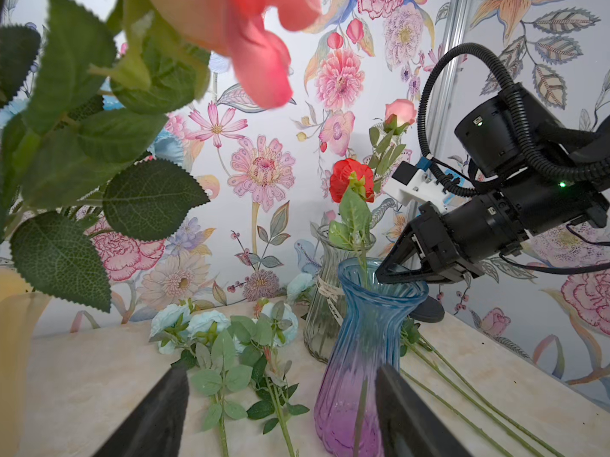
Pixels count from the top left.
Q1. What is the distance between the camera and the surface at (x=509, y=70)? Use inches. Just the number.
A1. 26.2

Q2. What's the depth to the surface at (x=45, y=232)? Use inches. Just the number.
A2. 5.0

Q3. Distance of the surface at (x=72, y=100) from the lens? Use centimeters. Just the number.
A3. 8.8

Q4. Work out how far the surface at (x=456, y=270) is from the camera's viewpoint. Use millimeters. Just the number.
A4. 301

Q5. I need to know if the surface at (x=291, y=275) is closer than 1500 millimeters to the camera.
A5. Yep

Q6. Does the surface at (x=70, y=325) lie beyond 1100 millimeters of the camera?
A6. Nope

